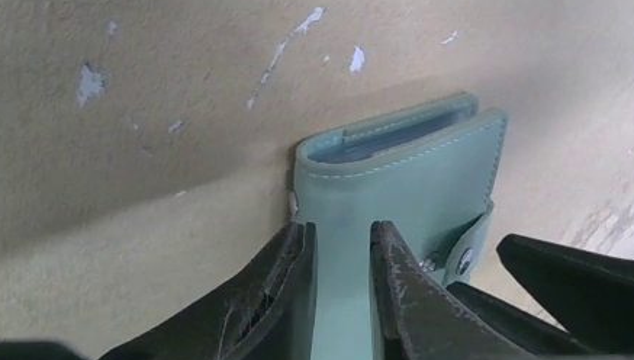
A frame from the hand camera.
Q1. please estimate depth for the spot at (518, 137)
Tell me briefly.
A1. Roughly 24.2 centimeters.

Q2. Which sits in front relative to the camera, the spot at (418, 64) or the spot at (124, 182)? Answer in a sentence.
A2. The spot at (124, 182) is closest.

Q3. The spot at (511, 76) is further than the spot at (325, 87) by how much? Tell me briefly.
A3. Something like 5.1 centimeters.

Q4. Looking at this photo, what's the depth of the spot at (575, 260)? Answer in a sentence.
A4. I'd say 17.4 centimeters.

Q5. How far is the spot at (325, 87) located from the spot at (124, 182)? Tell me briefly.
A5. Approximately 5.6 centimeters.

